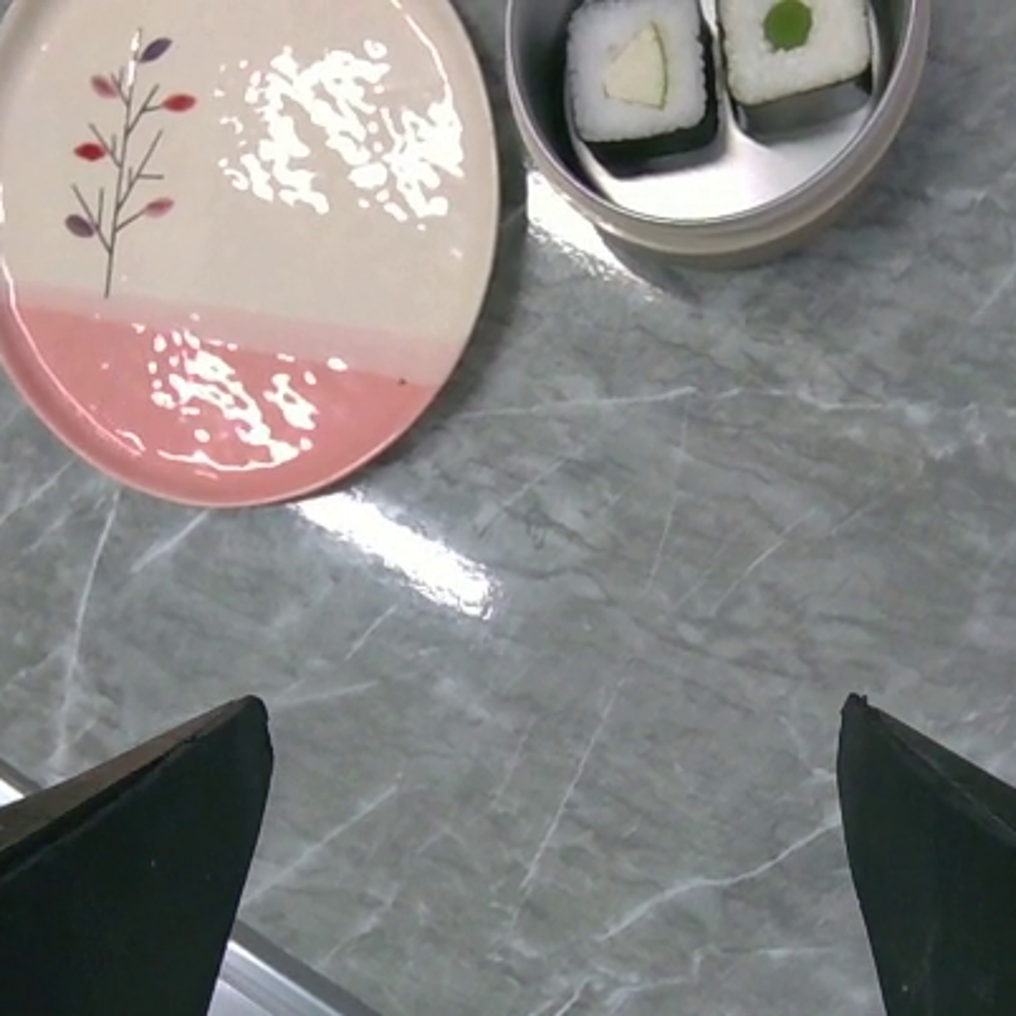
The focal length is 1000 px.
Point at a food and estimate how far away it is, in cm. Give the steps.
Location: (640, 51)
Edge pixels: (571, 82), (709, 74)
Size in pixels = √((709 − 571)² + (82 − 74)²) = 138 px
Physical size ≈ 4.1 cm
Depth = focal length × physical size ÷ size in pixels = 1000 × 4.1 ÷ 138 = 29.7 cm
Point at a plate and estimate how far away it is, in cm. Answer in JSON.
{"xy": [228, 208], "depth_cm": 34.7}
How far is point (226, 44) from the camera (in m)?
0.340
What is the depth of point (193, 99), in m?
0.345
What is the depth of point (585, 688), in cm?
35.1
